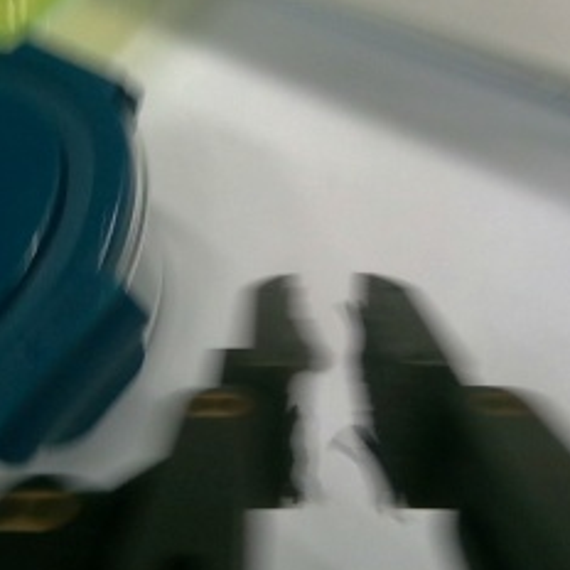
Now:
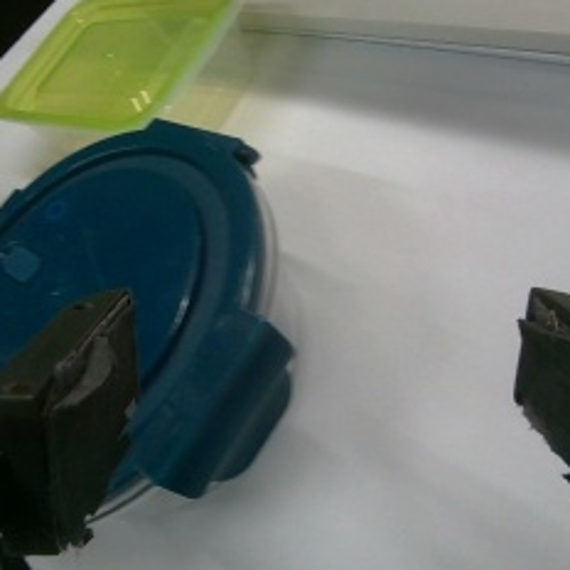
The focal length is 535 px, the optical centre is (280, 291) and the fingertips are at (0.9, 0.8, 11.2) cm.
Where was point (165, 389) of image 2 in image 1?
out of view
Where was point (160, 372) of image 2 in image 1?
out of view
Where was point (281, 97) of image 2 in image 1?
[183, 39]
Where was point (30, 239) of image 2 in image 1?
out of view
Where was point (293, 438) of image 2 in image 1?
[144, 400]
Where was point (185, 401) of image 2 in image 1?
[14, 364]
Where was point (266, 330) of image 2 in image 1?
[118, 296]
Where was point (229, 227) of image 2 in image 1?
[95, 174]
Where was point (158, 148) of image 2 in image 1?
[23, 78]
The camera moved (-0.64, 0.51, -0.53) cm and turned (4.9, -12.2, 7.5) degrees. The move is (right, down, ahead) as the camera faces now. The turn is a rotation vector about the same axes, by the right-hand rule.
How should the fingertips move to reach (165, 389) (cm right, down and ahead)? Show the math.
In image 1: out of view, so can't triangulate
Estimated depth ≈ 14.4 cm
Right of the camera = (x - centre x) * depth / focal length = (165 - 280) * 14.4 / 535 = -3.1 cm
Down from the camera = (y - centre y) * depth / focal length = (389 - 291) * 14.4 / 535 = 2.6 cm
From the fingertips = (right, down, depth) - fingertips = (-3.1, 2.6, 14.4) - (0.9, 0.8, 11.2) = (-4.0, 1.8, 3.2) cm
Would closing now pinch that exact spot? no
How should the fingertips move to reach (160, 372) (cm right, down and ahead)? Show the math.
In image 1: out of view, so can't triangulate
Estimated depth ≈ 14.8 cm
Right of the camera = (x - centre x) * depth / focal length = (160 - 280) * 14.8 / 535 = -3.3 cm
Down from the camera = (y - centre y) * depth / focal length = (372 - 291) * 14.8 / 535 = 2.2 cm
From the fingertips = (right, down, depth) - fingertips = (-3.3, 2.2, 14.8) - (0.9, 0.8, 11.2) = (-4.2, 1.4, 3.6) cm
Would closing now pinch that exact spot? no
